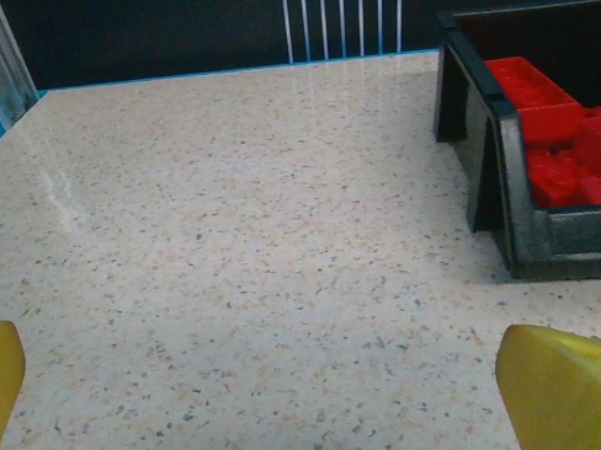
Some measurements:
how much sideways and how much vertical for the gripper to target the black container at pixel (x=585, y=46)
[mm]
207 millimetres right / 9 millimetres up

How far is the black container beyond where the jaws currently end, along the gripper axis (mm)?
241 millimetres

